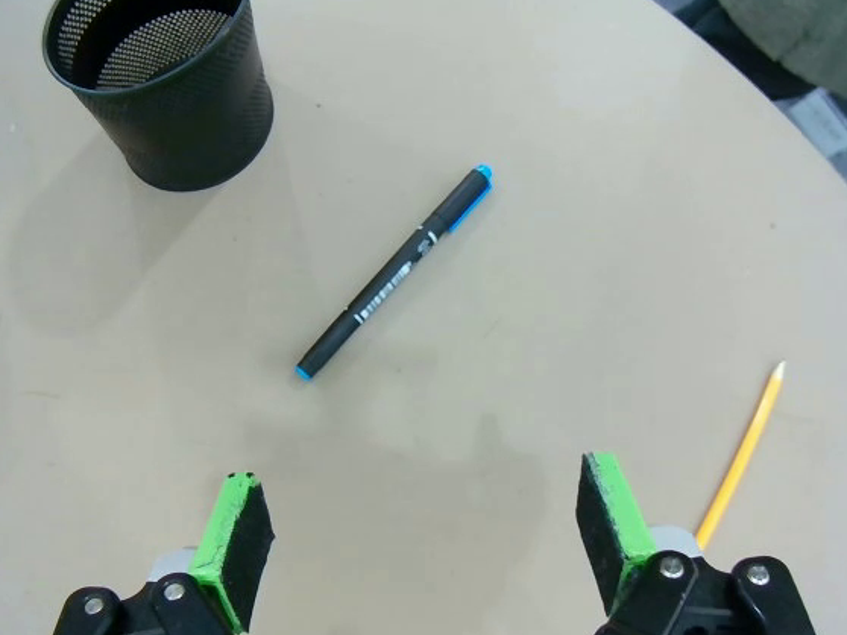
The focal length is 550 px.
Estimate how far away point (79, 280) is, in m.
0.232
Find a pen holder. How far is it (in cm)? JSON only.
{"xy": [155, 50], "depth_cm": 22.1}
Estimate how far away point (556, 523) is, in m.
0.253
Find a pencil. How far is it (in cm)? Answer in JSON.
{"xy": [771, 391], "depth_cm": 27.2}
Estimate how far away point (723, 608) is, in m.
0.080
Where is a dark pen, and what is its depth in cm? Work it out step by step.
Location: (468, 193)
Endpoints: (300, 375), (490, 170)
Apparent size = sqrt((490 - 300)^2 + (375 - 170)^2) = 280 px
Real size: about 13.1 cm
Distance = focal length * real size / apparent size = 550 * 13.1 / 280 = 25.7 cm
